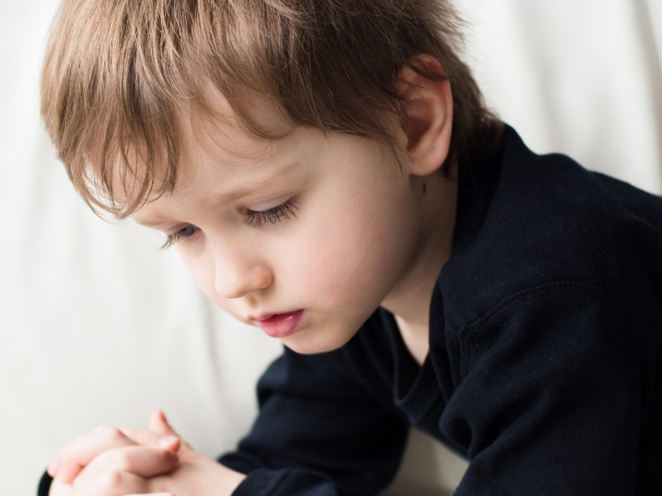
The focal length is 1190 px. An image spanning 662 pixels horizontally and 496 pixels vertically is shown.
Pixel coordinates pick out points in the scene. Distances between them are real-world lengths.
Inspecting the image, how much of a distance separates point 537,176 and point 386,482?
0.29 meters

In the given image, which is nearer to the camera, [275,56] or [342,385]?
[275,56]

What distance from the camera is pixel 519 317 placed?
656mm

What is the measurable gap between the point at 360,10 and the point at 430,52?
0.07 metres

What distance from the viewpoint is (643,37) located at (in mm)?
952

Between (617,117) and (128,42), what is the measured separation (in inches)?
17.4

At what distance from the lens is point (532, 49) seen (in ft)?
3.07

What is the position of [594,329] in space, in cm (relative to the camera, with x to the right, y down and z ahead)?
(14, 4, 66)

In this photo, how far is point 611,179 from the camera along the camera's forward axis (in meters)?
0.79

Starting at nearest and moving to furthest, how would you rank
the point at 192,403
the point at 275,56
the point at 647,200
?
the point at 275,56 → the point at 647,200 → the point at 192,403

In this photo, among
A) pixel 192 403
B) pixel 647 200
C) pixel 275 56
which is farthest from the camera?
pixel 192 403

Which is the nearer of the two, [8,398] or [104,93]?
[104,93]

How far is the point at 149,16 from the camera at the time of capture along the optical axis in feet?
2.12

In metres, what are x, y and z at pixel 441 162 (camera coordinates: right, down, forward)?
(0.07, -0.05, 0.74)

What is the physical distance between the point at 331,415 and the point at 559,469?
252 millimetres

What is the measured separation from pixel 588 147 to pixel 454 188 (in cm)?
18

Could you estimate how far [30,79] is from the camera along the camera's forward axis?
2.94ft

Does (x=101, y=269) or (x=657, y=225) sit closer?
(x=657, y=225)

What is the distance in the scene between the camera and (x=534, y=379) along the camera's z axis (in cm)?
64

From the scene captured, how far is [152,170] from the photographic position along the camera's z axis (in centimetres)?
64

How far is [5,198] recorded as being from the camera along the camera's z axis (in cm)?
88

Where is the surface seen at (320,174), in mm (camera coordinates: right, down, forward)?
(-6, -41, 668)

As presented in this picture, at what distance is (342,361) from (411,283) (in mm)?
106
